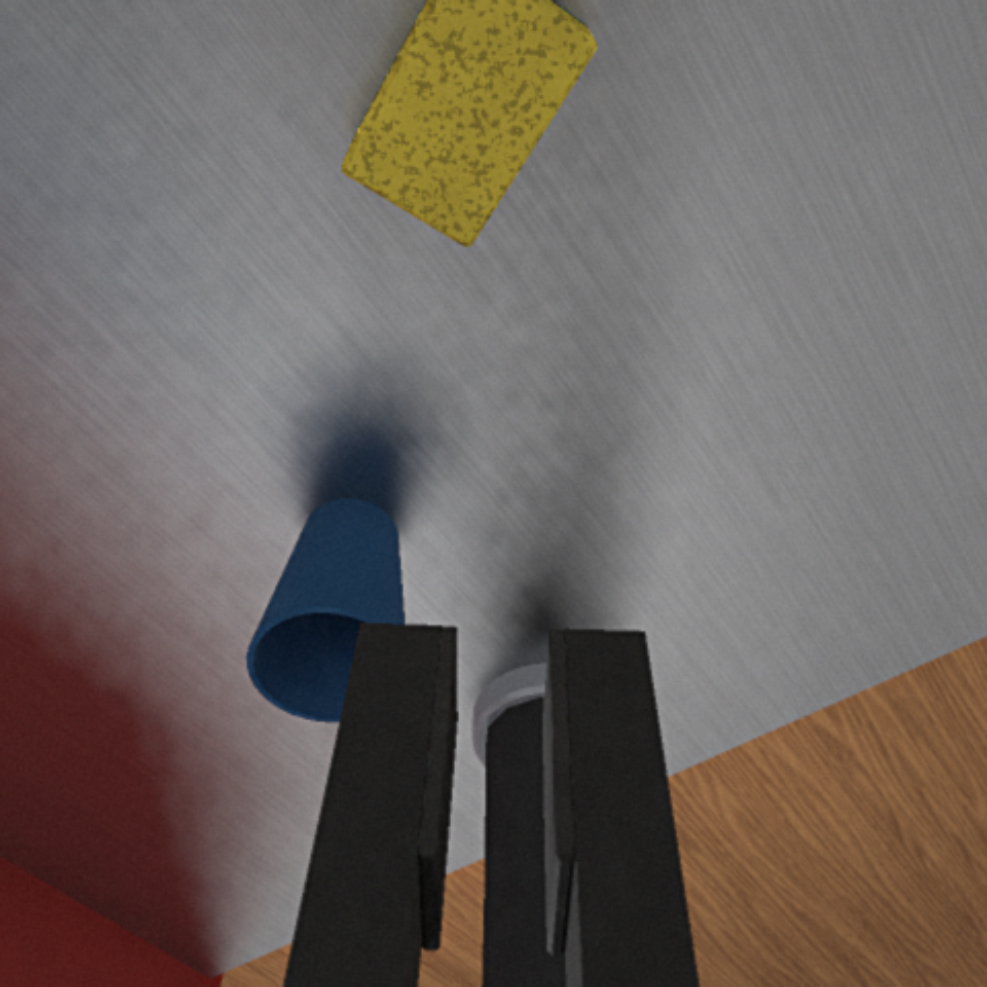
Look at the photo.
(1) Within 3 cm, is the end effector aimed at the sponge at (467, 107)?
Solution: yes
(2) What's the depth of the sponge at (467, 107) in this frame?
Solution: ~33.9 cm
(3) What is the distance that the fingertips are from the cup at (325, 578)?
Solution: ~31.1 cm
(4) What lateral correction lines the TCP up with pixel (243, 556)?
Solution: left 14.3 cm
(5) What's the left-right separation from the fingertips to pixel (944, 93)?
Solution: right 16.8 cm
(6) Pixel (681, 23) sits on which side of the fingers, left or right?
Solution: right
